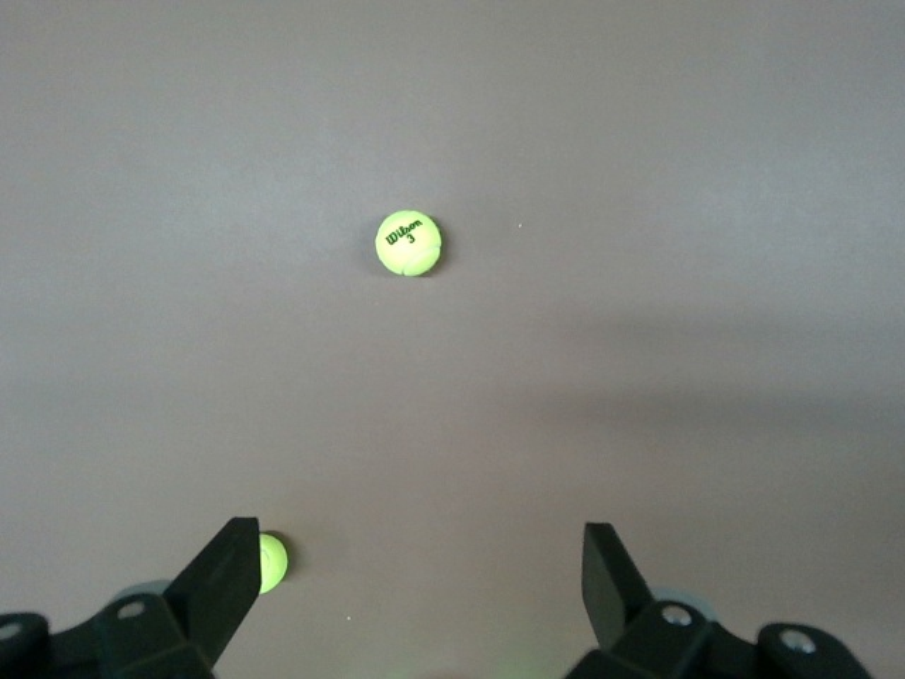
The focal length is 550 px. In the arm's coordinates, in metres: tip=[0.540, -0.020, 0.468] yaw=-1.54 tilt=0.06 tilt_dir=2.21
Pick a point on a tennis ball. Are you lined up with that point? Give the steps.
Tennis ball: at (406, 241)
Where the gripper would land: (467, 351)
Offset right in the image ≈ -0.057 m
Offset up in the image ≈ 0.121 m
Image right, in the arm's axes = (cos(yaw), sin(yaw)) = (cos(-1.54), sin(-1.54)) = (0.031, -1.000)
Image up, in the arm's axes = (-sin(yaw), cos(yaw)) = (1.000, 0.031)
Move = offset right · image right + offset up · image up = -0.057 · (0.031, -1.000) + 0.121 · (1.000, 0.031) = (0.119, 0.061) m
Target = tip + move = (0.540, -0.020) + (0.119, 0.061) = (0.659, 0.041) m
Length of the move = √(0.119² + 0.061²) = 0.134 m
Lined up (within 0.02 m)? 0.134 ≥ 0.02, so no
